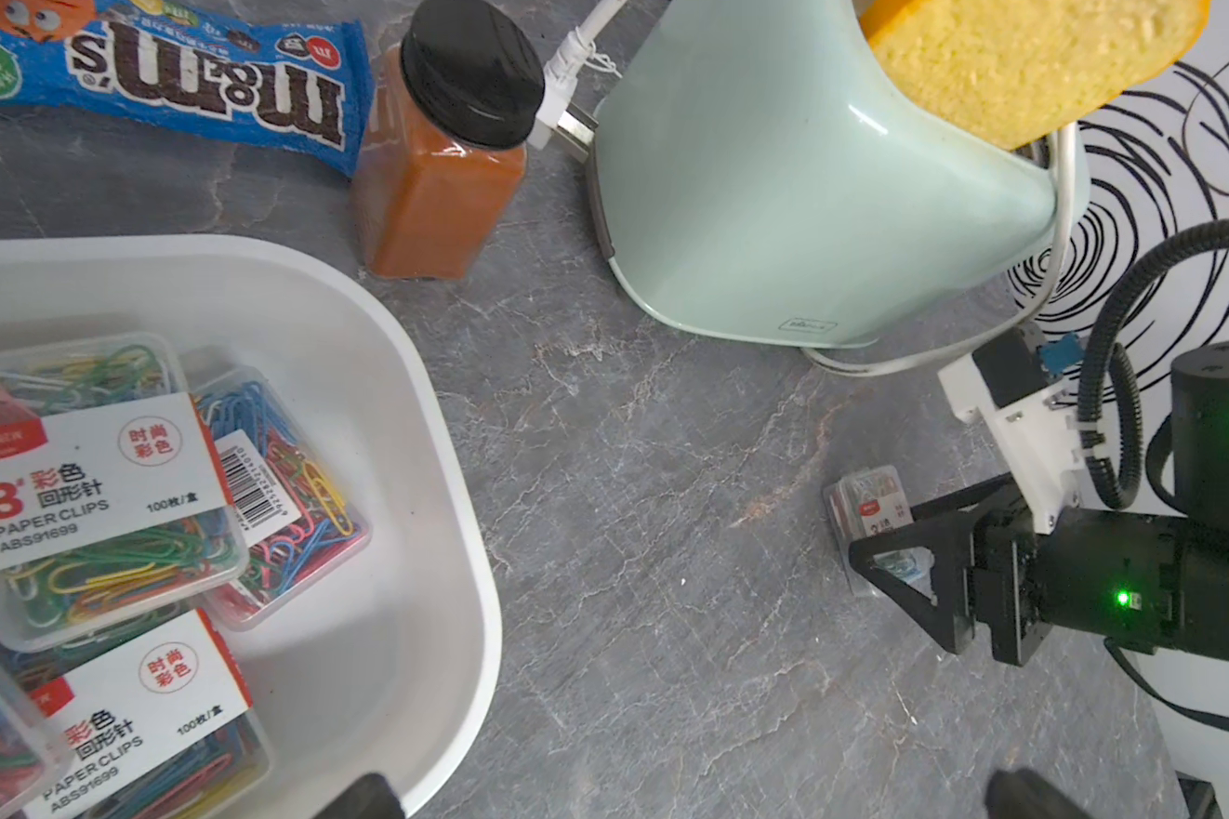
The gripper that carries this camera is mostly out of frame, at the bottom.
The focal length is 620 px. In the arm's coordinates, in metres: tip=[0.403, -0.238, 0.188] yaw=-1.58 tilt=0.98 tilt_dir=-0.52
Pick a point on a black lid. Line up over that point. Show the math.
Black lid: at (472, 70)
Going straight down, the gripper lands at: (465, 744)
Offset right in the picture ≈ -0.033 m
Offset up in the picture ≈ 0.183 m
Picture right, in the arm's axes = (cos(yaw), sin(yaw)) = (cos(-1.58), sin(-1.58)) = (-0.009, -1.000)
Picture up, in the arm's axes = (-sin(yaw), cos(yaw)) = (1.000, -0.009)
Move = offset right * picture right + offset up * picture up = -0.033 * (-0.009, -1.000) + 0.183 * (1.000, -0.009) = (0.183, 0.031) m
Target = tip + move = (0.403, -0.238) + (0.183, 0.031) = (0.586, -0.207) m
Length of the move = sqrt(0.183^2 + 0.031^2) = 0.186 m
Already lined up (within 0.02 m)? 0.186 >= 0.02, so no
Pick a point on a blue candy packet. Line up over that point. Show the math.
Blue candy packet: at (26, 31)
Going straight down, the gripper lands at: (465, 744)
Offset right in the picture ≈ -0.151 m
Offset up in the picture ≈ 0.203 m
Picture right, in the arm's axes = (cos(yaw), sin(yaw)) = (cos(-1.58), sin(-1.58)) = (-0.009, -1.000)
Picture up, in the arm's axes = (-sin(yaw), cos(yaw)) = (1.000, -0.009)
Move = offset right * picture right + offset up * picture up = -0.151 * (-0.009, -1.000) + 0.203 * (1.000, -0.009) = (0.204, 0.149) m
Target = tip + move = (0.403, -0.238) + (0.204, 0.149) = (0.607, -0.089) m
Length of the move = sqrt(0.204^2 + 0.149^2) = 0.253 m
Already lined up (within 0.02 m)? 0.253 >= 0.02, so no
